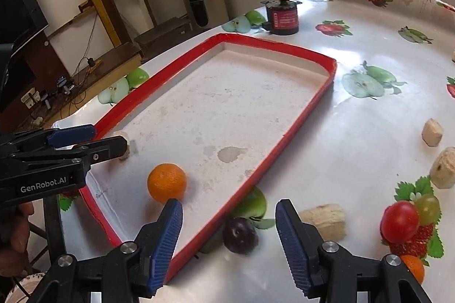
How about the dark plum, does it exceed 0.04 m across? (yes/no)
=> No.
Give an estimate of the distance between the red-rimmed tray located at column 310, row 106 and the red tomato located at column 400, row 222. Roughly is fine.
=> 0.13 m.
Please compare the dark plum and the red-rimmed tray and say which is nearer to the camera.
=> The dark plum.
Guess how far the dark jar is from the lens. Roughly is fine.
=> 0.34 m.
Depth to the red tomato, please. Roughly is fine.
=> 0.12 m.
